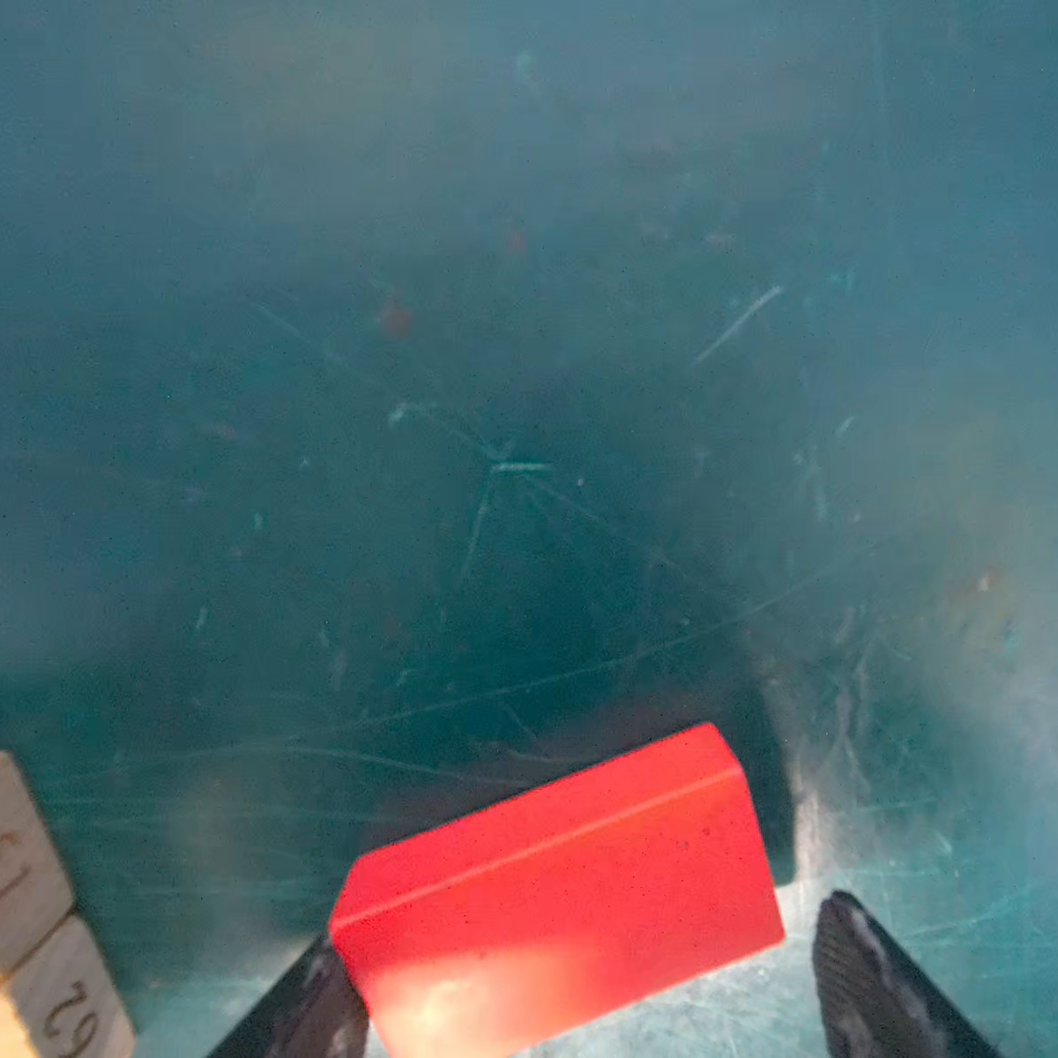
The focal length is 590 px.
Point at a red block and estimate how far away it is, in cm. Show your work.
Pixel: (512, 923)
Endpoints: (356, 985), (758, 830)
Size in the image = sqrt((758 - 356)^2 + (985 - 830)^2) = 431 px
Physical size: about 5.6 cm
Depth = focal length * physical size / size in the image = 590 * 5.6 / 431 = 7.7 cm
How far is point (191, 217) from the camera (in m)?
0.07
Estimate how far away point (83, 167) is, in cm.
7.0
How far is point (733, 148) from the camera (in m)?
0.08
